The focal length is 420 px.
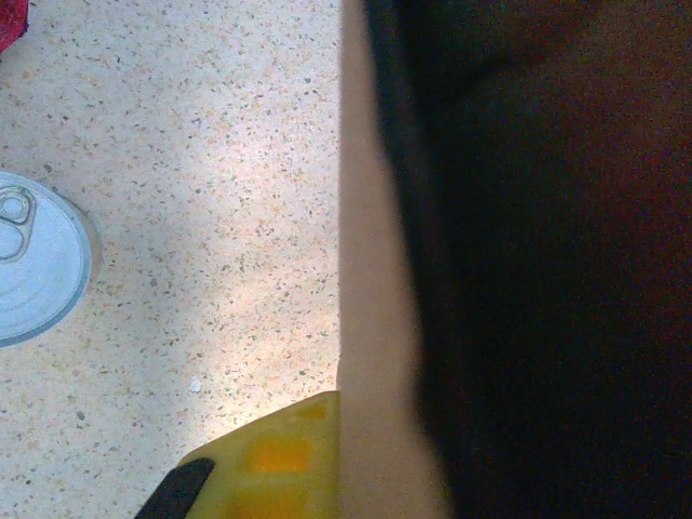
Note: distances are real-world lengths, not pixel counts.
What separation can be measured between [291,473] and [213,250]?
22.7cm

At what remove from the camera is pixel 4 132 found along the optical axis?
22.1cm

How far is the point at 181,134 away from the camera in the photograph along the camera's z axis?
26.0 cm

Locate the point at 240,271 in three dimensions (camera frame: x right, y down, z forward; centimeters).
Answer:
(-7.0, 0.9, 27.9)

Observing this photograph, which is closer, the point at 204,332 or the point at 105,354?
the point at 105,354

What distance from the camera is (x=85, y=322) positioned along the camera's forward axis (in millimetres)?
240

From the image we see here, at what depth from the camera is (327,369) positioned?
0.31 meters

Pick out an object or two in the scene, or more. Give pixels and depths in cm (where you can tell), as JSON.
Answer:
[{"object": "can", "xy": [38, 265], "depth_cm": 18.0}, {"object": "paper box", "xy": [373, 324]}]

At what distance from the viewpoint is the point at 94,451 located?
0.24 m

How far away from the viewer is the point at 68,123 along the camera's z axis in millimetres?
234

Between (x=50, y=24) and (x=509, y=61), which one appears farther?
(x=50, y=24)

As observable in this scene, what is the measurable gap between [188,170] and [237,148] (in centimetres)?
3.5

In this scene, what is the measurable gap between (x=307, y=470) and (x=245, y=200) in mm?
234

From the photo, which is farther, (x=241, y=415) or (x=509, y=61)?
(x=241, y=415)

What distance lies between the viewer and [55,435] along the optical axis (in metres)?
0.24

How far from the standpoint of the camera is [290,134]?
29.2 centimetres

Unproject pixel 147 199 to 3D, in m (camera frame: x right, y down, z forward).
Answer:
(-0.120, -0.036, 0.253)

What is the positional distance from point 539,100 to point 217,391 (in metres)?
0.24
